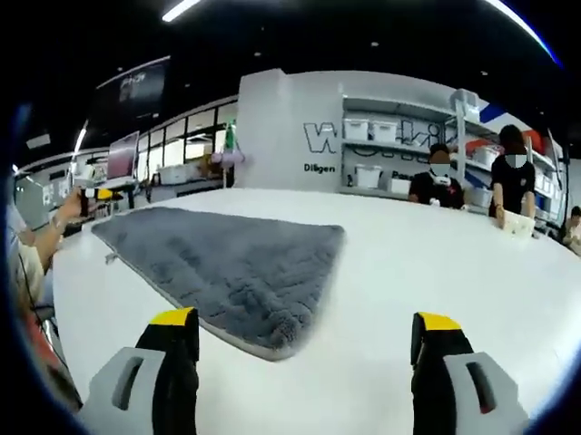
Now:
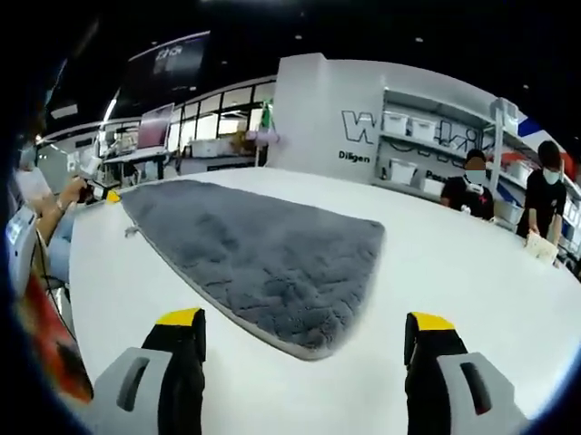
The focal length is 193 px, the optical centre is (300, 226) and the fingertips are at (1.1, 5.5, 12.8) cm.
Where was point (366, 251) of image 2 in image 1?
[324, 253]
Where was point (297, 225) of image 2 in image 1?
[259, 238]
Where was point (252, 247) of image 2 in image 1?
[219, 262]
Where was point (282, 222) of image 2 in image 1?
[245, 237]
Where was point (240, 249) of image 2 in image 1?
[207, 264]
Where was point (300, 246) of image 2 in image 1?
[259, 256]
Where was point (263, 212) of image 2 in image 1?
[227, 230]
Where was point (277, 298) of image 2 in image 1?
[241, 306]
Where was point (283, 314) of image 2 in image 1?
[248, 319]
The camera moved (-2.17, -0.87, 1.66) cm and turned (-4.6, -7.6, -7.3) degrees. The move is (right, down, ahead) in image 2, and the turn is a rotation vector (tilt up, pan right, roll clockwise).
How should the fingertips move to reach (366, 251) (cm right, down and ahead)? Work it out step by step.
Same point in image 1: (324, 253)
Lens distortion: too large to triangulate
Depth by eye ≈ 25.5 cm
Right of the camera ≈ 9.1 cm
Down from the camera ≈ 3.5 cm
From the fingertips = (right, down, depth) - fingertips = (9.1, 3.5, 25.5) - (1.1, 5.5, 12.8) = (8.0, -2.0, 12.7) cm
Between the fingers? no
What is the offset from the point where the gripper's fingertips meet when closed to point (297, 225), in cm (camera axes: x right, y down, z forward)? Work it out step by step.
Same point in image 1: (259, 238)
Lens distortion: too large to triangulate
Depth by eye ≈ 32.1 cm
Right of the camera = (x - centre x) × depth / focal length = (297 - 300) × 32.1 / 193 = -0.5 cm
Down from the camera = (y - centre y) × depth / focal length = (225 - 226) × 32.1 / 193 = -0.2 cm
From the fingertips = (right, down, depth) - fingertips = (-0.5, -0.2, 32.1) - (1.1, 5.5, 12.8) = (-1.6, -5.7, 19.3) cm
Between the fingers? no
